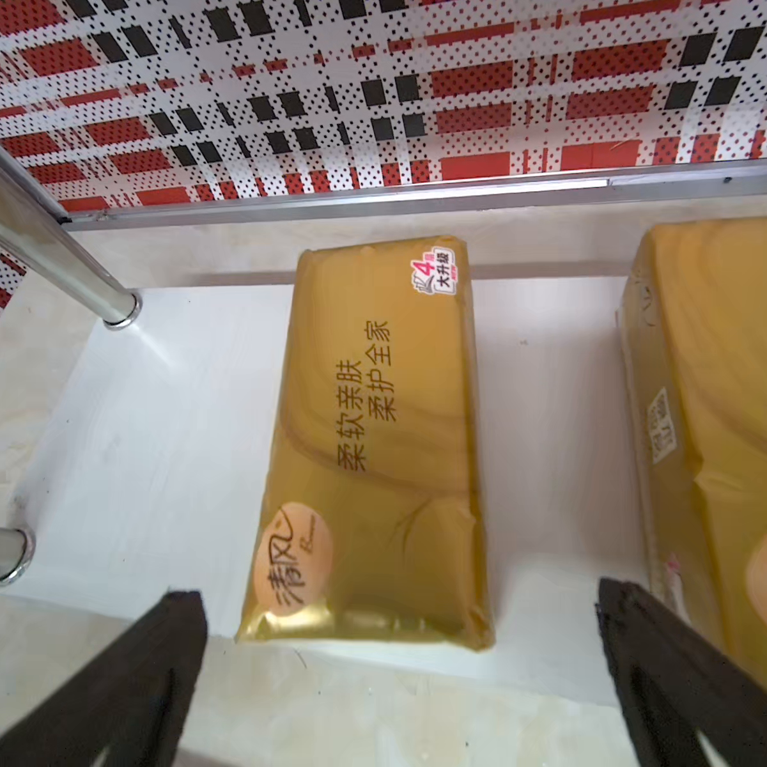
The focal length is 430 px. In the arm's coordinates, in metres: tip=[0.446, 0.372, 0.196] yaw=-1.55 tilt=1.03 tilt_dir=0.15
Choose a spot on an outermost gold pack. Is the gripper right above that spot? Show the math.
Outermost gold pack: pixel (371, 565)
Going straight down, the gripper lands at: (427, 632)
Gap right in the picture ≈ -0.016 m
Gap up in the picture ≈ 0.017 m
Picture right, in the arm's axes = (cos(yaw), sin(yaw)) = (cos(-1.55), sin(-1.55)) = (0.021, -1.000)
Picture up, in the arm's axes = (-sin(yaw), cos(yaw)) = (1.000, 0.021)
Move = gap right × picture right + gap up × picture up = -0.016 × (0.021, -1.000) + 0.017 × (1.000, 0.021) = (0.017, 0.016) m
New position = tip + move = (0.446, 0.372) + (0.017, 0.016) = (0.463, 0.388) m
Length of the move = √(0.017² + 0.016²) = 0.023 m
Lined up (within 0.02 m)? 0.023 ≥ 0.02, so no
